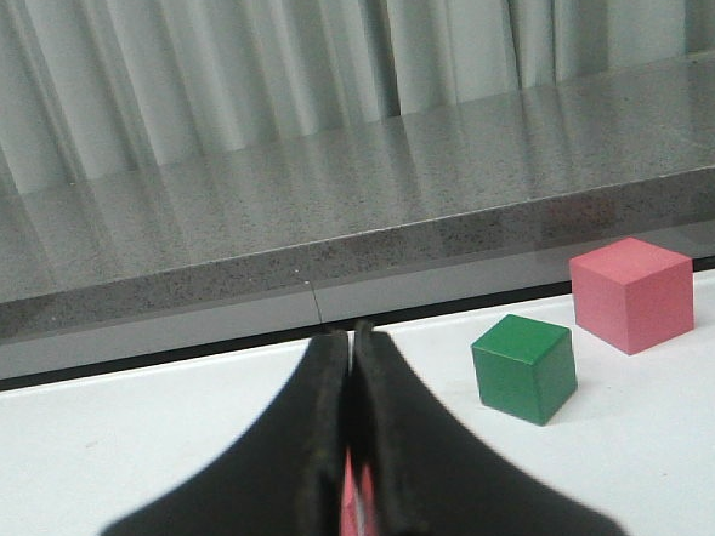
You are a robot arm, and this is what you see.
**What's the depth of the green cube at <523, 368> in this frame?**
39.3 cm

**From this vantage point, how far off is the pink cube at <633, 294>?**
43.7 cm

**Let me know the depth of the spot at <324, 70>.**
112.5 cm

**closer one? the spot at <692, 374> / the spot at <566, 83>**
the spot at <692, 374>

**How far does the camera sit from the spot at <6, 4>?**
111.2 cm

**How far do you reckon the pink cube at <633, 294> is from the spot at <128, 509>?**
38.5 cm

**Which one's further back, the spot at <624, 61> or the spot at <128, 509>?**
the spot at <624, 61>

